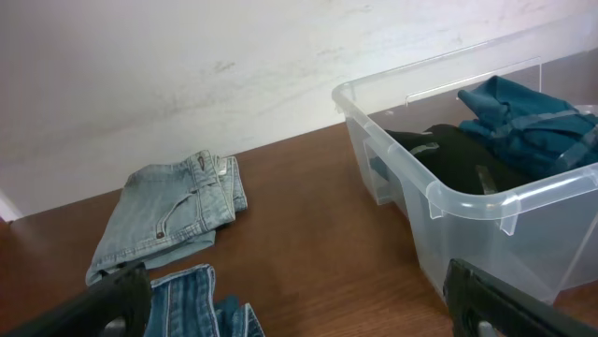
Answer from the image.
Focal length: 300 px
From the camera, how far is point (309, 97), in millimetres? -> about 605 mm
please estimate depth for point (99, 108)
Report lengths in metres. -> about 0.562 m
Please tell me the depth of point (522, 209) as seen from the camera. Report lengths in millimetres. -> about 156 mm
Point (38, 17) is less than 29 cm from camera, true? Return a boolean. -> false
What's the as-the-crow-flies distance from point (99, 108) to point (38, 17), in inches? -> about 6.3 in
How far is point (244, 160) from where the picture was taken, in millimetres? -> about 602 mm
